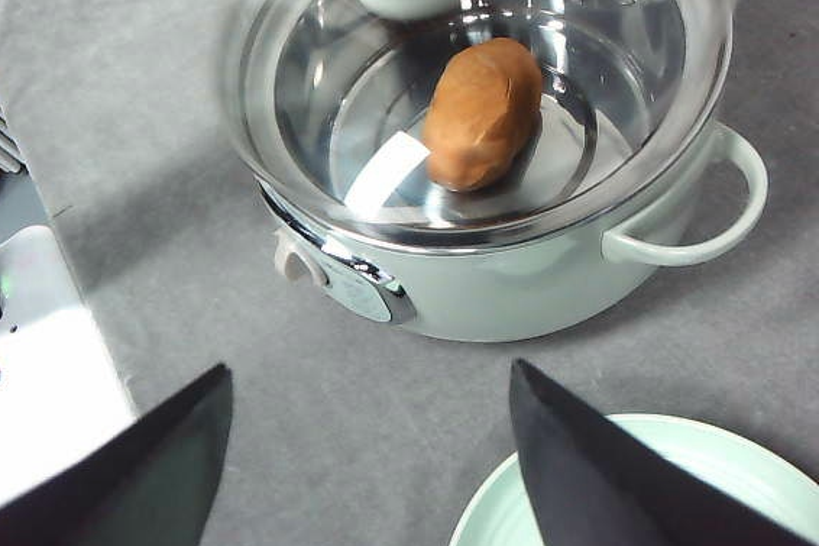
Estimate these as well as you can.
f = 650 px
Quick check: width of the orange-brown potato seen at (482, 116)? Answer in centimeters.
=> about 6.0 centimeters
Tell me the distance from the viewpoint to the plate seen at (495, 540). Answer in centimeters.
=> about 33.2 centimeters
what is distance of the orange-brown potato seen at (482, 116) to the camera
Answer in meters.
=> about 0.340 meters
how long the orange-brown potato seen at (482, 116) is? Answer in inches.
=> about 3.5 inches
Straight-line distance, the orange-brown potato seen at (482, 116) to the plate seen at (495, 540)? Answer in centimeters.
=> about 21.6 centimeters
